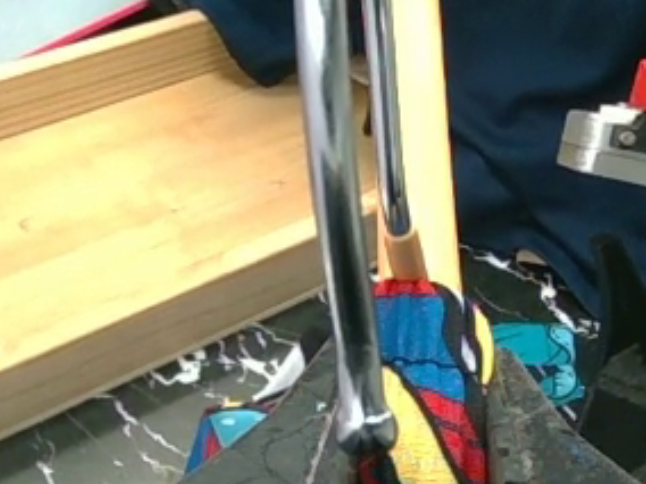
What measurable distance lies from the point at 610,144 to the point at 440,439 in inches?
10.42

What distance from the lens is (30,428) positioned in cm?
53.8

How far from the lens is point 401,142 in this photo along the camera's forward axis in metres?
0.145

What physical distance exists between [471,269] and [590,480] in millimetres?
541

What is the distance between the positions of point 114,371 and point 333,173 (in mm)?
464

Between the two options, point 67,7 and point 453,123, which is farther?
point 67,7

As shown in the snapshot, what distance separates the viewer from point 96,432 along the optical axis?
537 mm

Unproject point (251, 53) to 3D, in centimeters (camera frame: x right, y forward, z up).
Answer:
(-4.8, 71.4, 13.5)

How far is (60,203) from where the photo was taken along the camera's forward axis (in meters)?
0.647

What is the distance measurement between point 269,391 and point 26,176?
0.231 m

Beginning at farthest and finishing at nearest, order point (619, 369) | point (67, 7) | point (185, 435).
point (67, 7), point (185, 435), point (619, 369)

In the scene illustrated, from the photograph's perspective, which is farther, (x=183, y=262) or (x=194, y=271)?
(x=183, y=262)

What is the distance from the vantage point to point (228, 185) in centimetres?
66.5

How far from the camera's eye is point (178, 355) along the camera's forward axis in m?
0.570

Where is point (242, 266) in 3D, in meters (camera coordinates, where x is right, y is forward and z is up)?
(-0.042, 0.553, -0.014)

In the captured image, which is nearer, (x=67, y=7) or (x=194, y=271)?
(x=194, y=271)

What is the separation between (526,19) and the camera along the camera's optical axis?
59.8cm

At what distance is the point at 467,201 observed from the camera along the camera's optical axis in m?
0.612

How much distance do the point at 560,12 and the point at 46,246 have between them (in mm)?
341

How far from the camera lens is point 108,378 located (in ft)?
1.800

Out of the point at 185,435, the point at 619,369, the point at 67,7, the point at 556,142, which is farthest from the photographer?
the point at 67,7

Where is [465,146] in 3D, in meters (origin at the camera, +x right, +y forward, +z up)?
(0.092, 0.621, 0.061)

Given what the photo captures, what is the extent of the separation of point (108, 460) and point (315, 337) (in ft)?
0.440
